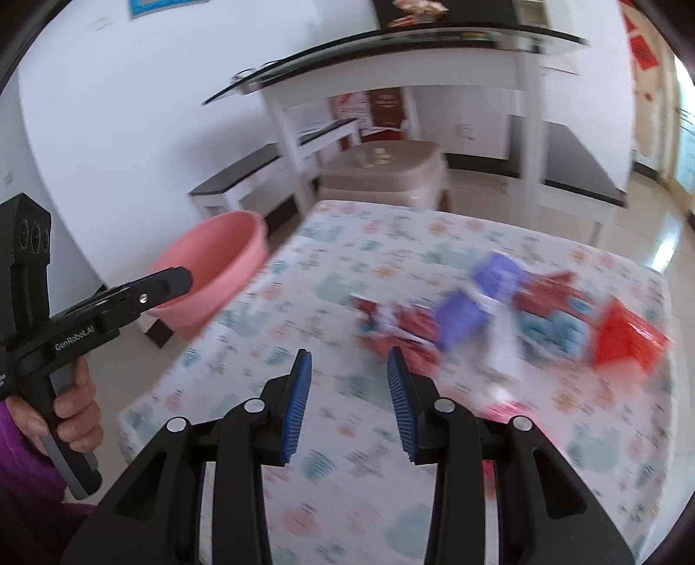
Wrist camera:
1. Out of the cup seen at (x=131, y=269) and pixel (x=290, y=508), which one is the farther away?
No cup in view.
